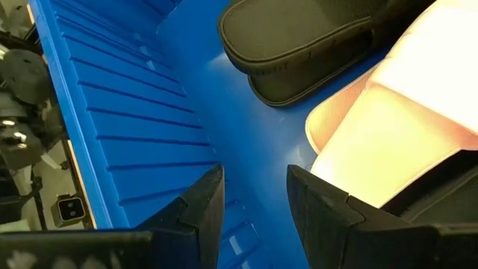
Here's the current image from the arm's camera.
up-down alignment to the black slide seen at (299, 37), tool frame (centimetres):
up 6
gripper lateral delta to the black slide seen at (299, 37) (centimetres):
right 5
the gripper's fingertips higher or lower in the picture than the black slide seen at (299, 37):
lower
